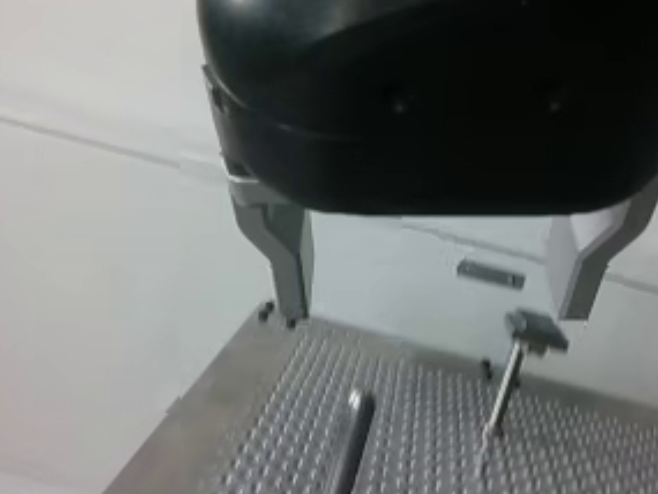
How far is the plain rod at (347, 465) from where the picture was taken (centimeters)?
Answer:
26.8 centimetres
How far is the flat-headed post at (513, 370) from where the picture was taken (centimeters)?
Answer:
58.1 centimetres
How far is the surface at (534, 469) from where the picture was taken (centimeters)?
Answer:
55.1 centimetres
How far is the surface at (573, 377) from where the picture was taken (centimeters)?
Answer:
119.9 centimetres
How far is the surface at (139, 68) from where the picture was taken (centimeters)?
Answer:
142.7 centimetres
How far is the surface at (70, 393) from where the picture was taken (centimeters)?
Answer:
137.4 centimetres
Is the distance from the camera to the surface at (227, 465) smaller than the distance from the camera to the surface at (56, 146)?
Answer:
yes
